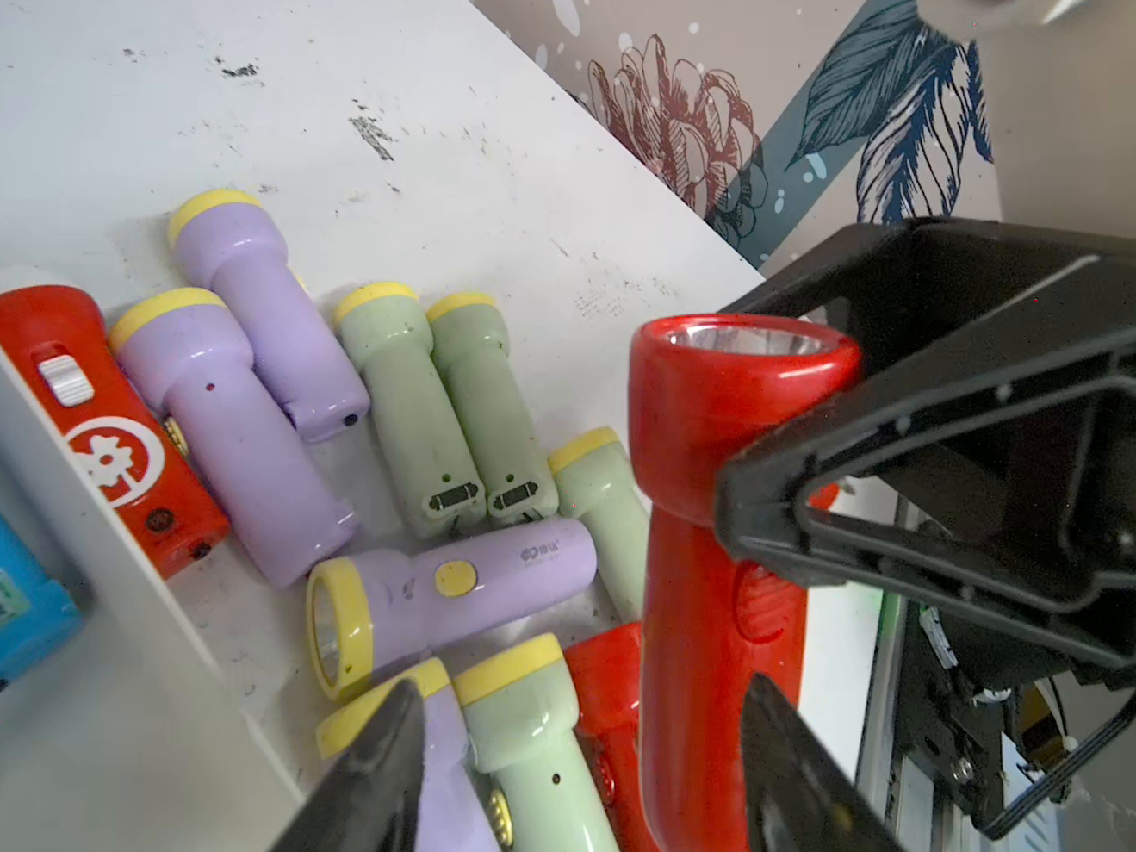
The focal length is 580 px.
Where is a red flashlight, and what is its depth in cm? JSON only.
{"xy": [723, 375], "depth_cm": 10.3}
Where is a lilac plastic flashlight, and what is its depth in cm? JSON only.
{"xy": [183, 353], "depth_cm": 22.8}
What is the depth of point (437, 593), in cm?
22.2
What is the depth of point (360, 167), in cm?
40.8
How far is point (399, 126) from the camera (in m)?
0.46
